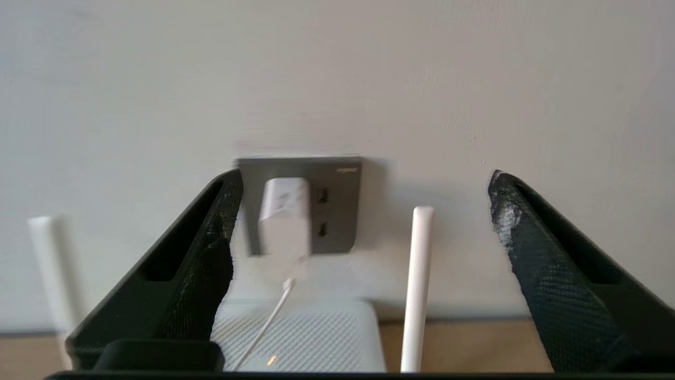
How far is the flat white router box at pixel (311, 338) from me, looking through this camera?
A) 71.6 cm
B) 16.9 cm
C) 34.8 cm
C) 34.8 cm
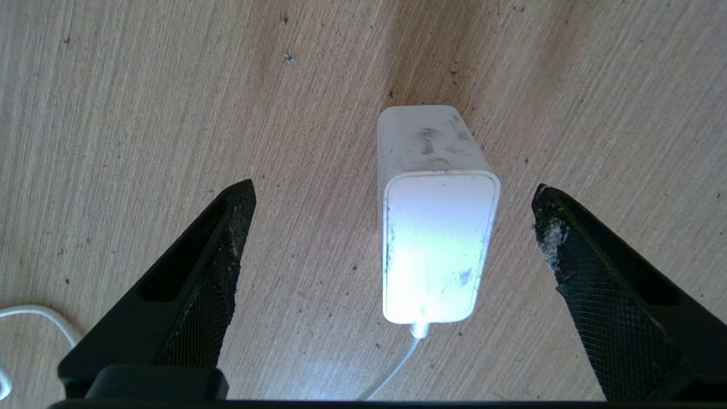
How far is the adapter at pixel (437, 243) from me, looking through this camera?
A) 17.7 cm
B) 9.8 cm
B) 9.8 cm
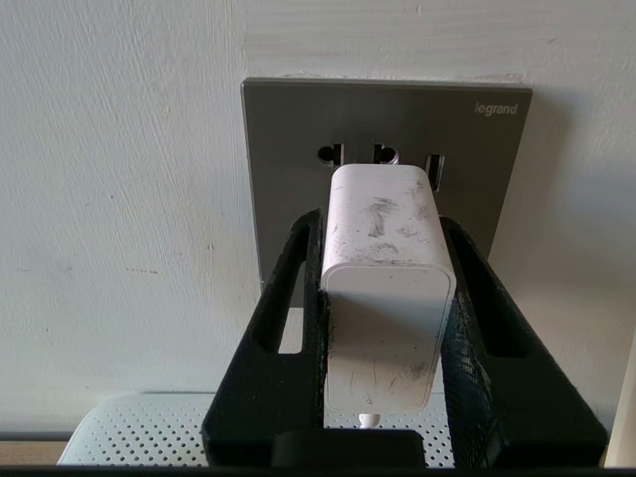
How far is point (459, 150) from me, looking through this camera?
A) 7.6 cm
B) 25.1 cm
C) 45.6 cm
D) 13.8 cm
D) 13.8 cm
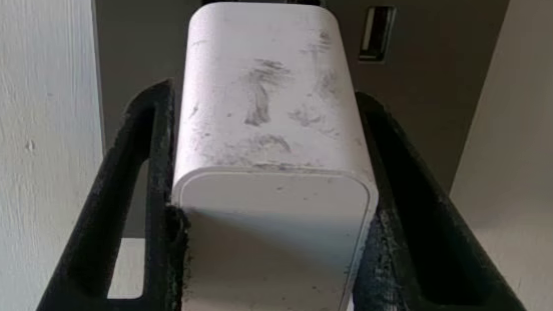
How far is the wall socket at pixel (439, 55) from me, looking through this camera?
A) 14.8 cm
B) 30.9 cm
A) 14.8 cm
